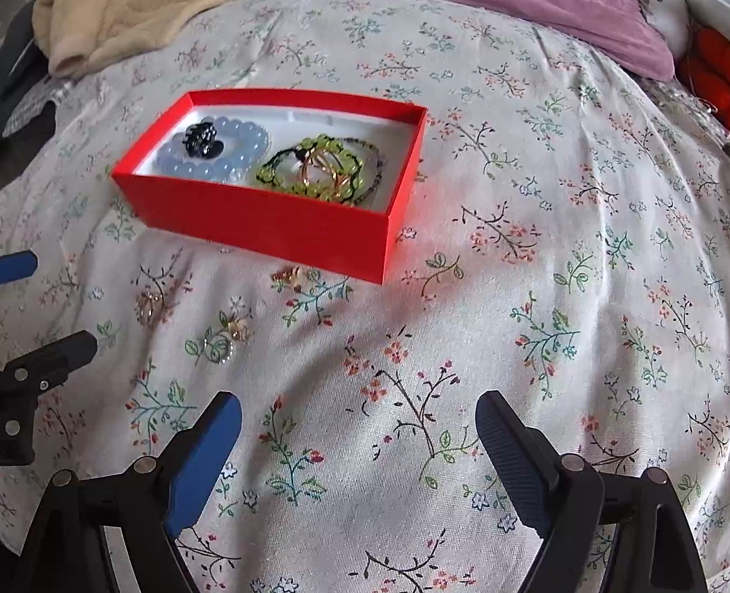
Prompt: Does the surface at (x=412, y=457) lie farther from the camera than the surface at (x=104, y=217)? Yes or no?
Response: no

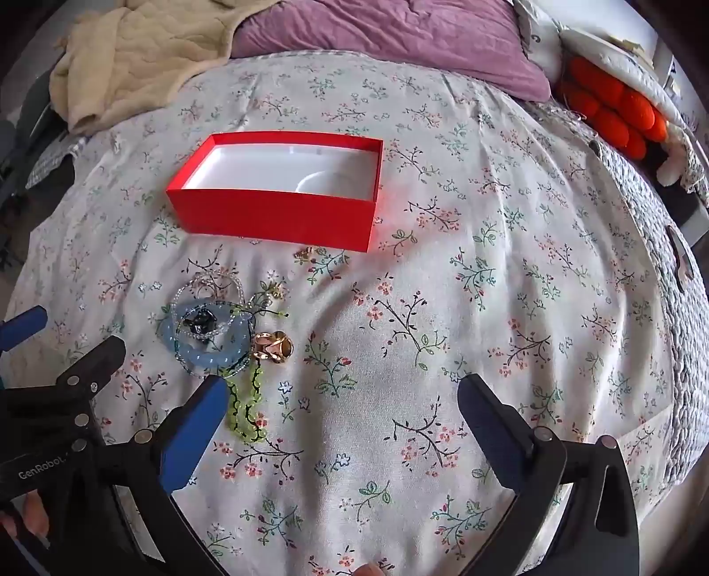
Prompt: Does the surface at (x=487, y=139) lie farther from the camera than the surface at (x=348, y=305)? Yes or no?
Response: yes

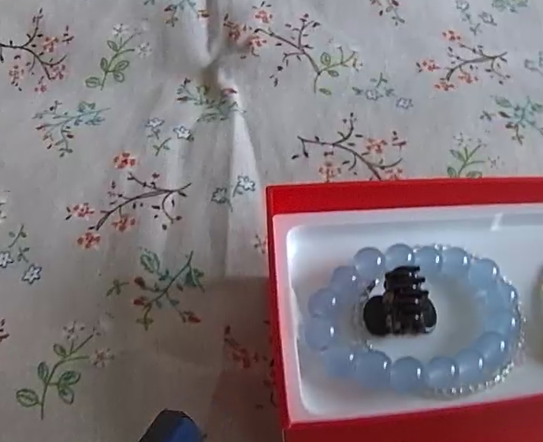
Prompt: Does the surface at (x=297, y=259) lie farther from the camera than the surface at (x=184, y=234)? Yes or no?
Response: no

